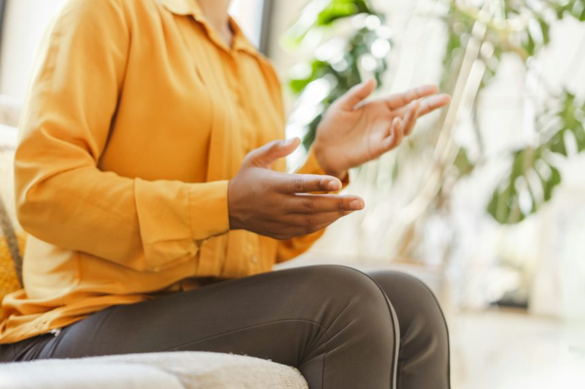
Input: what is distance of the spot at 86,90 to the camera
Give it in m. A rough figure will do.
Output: 1.3 meters
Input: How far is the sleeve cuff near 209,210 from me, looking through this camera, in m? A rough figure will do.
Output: 1.3 meters
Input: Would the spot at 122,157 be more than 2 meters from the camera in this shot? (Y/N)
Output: N
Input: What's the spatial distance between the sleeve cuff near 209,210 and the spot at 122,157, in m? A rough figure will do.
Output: 0.2 meters
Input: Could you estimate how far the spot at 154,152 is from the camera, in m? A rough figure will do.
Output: 1.4 meters
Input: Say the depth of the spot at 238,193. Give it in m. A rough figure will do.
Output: 1.3 meters
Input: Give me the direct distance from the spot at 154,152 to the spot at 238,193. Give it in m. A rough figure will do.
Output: 0.2 meters
